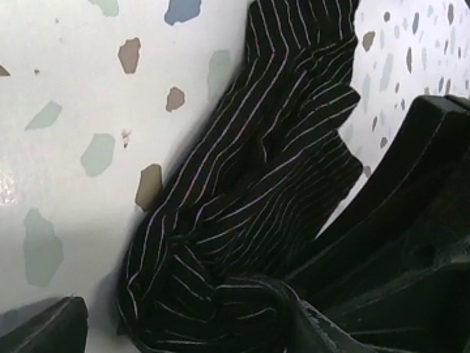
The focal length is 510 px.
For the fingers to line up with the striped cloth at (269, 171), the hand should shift 0.03 meters right.
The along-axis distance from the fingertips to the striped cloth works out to 0.06 meters.
